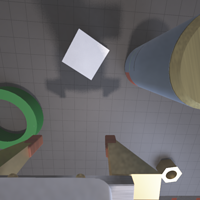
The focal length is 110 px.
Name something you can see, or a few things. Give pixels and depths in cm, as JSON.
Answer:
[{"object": "can", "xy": [169, 64], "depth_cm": 7.0}, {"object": "nut", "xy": [166, 167], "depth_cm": 22.1}, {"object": "cube", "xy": [85, 54], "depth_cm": 13.6}]

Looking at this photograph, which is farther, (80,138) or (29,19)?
(80,138)

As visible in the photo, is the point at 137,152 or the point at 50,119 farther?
the point at 137,152

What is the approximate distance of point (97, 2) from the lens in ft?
0.52

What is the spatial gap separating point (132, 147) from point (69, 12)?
0.26 metres

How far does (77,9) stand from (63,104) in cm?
14.9

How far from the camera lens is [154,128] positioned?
21.7 centimetres

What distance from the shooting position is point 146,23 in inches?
6.58

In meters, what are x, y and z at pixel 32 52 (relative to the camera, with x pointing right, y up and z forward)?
(-0.107, 0.076, 0.172)

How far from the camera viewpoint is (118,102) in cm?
20.0

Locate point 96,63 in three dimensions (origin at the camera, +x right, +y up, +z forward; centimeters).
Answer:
(-0.4, 4.7, 13.9)

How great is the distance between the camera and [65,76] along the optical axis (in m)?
0.18

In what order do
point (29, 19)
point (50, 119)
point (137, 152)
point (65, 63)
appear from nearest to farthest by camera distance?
point (65, 63)
point (29, 19)
point (50, 119)
point (137, 152)

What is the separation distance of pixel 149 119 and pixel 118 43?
0.15 meters

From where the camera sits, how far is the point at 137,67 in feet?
0.41

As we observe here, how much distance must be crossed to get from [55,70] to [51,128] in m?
0.11

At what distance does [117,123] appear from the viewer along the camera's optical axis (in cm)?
21.1

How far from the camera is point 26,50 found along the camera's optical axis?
0.17m
